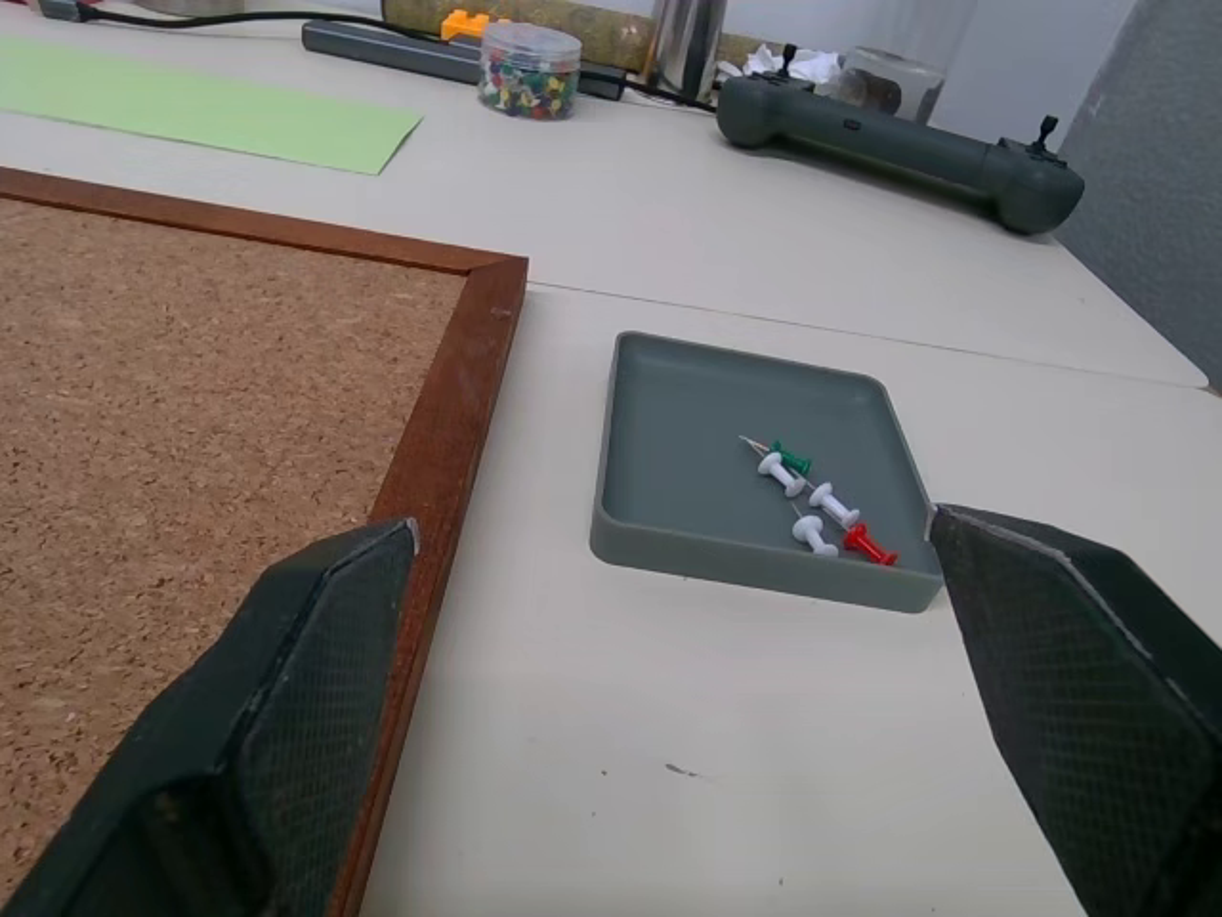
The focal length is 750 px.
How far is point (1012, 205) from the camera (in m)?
0.473
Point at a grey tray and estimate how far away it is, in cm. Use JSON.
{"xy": [684, 507], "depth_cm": 19.9}
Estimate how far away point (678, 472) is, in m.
0.209
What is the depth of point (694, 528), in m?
0.194
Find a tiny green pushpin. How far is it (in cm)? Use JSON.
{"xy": [799, 467], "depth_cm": 22.2}
